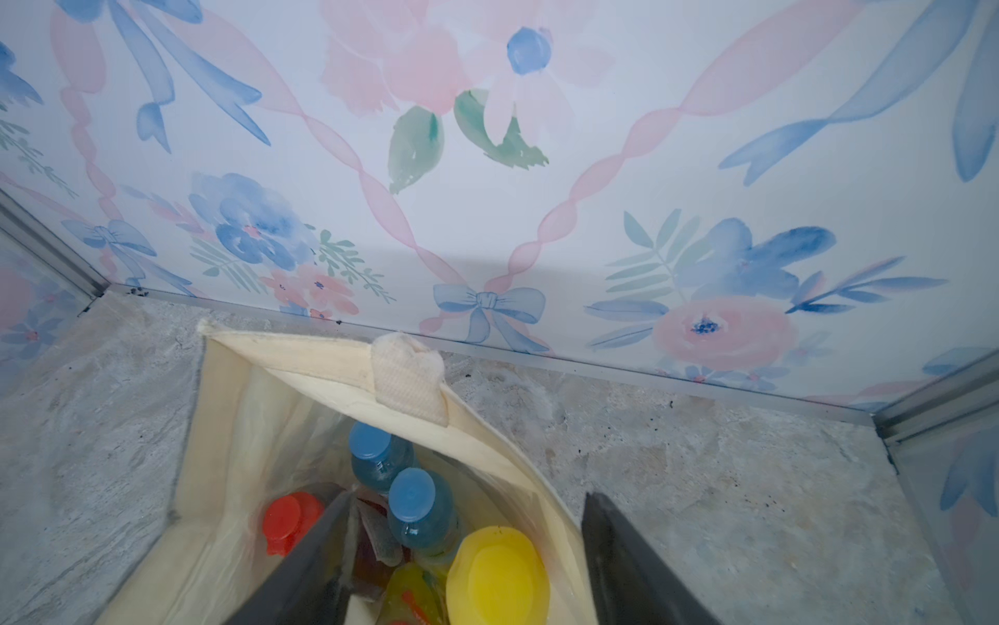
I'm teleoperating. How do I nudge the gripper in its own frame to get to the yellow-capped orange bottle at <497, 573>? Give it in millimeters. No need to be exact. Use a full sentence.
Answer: Reaching the yellow-capped orange bottle at <497, 573> means the fingers travel 8 millimeters right, 76 millimeters down and 27 millimeters forward.
